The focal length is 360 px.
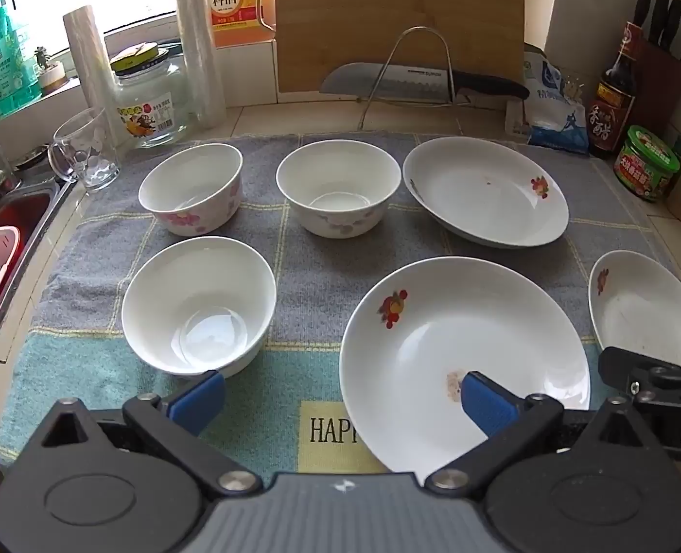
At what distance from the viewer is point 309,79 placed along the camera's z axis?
431mm

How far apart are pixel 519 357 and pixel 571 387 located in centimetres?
5.0

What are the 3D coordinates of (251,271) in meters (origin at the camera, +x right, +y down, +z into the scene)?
(-0.065, -0.004, 0.263)

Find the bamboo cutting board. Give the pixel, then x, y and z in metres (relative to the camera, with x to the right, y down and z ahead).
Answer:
[397, 20], at (0.073, -0.337, 0.391)

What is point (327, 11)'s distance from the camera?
38.1cm

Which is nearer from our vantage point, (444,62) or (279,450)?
(279,450)

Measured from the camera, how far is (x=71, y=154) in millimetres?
354

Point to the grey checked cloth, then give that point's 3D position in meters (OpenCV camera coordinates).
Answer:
(309, 278), at (-0.026, 0.001, 0.309)

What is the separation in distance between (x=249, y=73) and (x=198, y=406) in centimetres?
53.0

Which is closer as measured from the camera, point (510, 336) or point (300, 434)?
point (300, 434)

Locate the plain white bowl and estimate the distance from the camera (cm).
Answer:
(198, 307), 27.5 cm

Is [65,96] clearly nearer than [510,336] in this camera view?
No

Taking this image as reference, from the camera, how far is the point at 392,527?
1.85 inches

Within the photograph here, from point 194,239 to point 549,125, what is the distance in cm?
49.6

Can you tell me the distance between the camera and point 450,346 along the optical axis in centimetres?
26.0

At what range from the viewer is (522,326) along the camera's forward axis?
10.27 inches

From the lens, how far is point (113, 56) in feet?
1.66

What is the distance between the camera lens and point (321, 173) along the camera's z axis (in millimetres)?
358

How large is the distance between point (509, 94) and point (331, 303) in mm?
402

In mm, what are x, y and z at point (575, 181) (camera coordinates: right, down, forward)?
(319, -132, 413)
